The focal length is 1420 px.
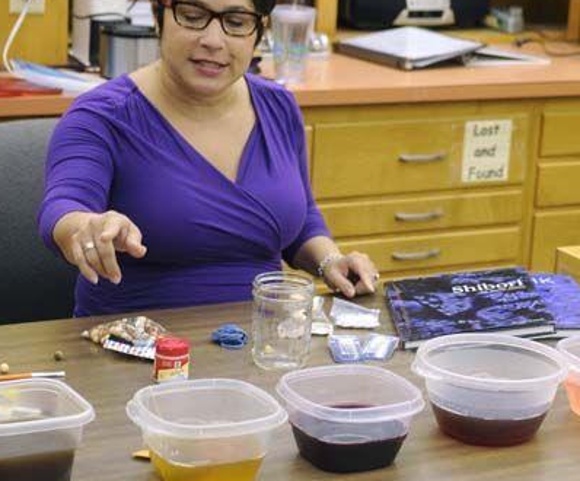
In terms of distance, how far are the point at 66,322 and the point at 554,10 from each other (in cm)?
290

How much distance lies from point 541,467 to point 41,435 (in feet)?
1.74

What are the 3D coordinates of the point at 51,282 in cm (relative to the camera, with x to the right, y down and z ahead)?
(-38, 7, 228)

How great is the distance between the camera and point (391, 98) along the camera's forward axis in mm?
3283

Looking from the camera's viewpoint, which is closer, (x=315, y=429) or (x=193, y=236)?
(x=315, y=429)

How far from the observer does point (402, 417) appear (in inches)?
58.8

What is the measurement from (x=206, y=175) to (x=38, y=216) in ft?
0.83

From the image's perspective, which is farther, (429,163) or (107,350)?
(429,163)

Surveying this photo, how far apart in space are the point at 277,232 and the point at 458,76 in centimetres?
139

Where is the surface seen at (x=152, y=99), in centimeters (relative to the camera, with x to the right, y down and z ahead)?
(-21, -21, 214)

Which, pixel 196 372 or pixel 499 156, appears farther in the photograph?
pixel 499 156

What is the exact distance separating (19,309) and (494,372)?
35.2 inches

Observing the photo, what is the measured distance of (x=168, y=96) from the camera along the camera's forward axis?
2.15 meters

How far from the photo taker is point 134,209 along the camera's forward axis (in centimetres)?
209

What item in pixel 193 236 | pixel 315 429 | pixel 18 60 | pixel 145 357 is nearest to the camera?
pixel 315 429

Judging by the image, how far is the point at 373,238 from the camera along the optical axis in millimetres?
3413

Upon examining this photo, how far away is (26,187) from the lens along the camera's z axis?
226cm

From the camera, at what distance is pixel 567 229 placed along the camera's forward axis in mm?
3656

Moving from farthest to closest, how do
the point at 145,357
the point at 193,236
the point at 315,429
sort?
the point at 193,236
the point at 145,357
the point at 315,429

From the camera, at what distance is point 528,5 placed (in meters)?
4.47

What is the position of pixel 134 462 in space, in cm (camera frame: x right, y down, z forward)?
(-16, 23, 148)

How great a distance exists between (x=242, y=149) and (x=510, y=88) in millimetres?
1392

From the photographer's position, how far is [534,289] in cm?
200
